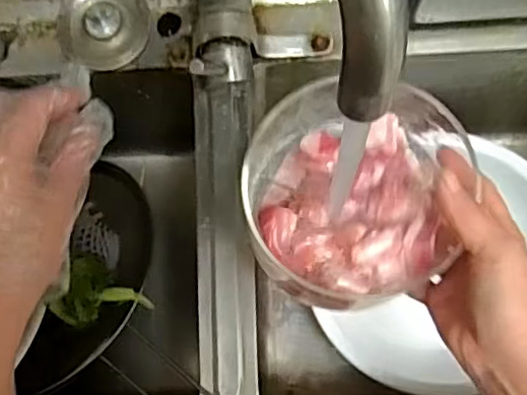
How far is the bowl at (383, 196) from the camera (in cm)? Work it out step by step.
Endpoints: (243, 166), (475, 166)
True span ≈ 15.1 cm
Span in pixels = 475 - 243 = 232 px
Focal length ≈ 600 px
Distance from the camera = focal length · true span / span in pixels = 600 · 15.1 / 232 = 39.1 cm
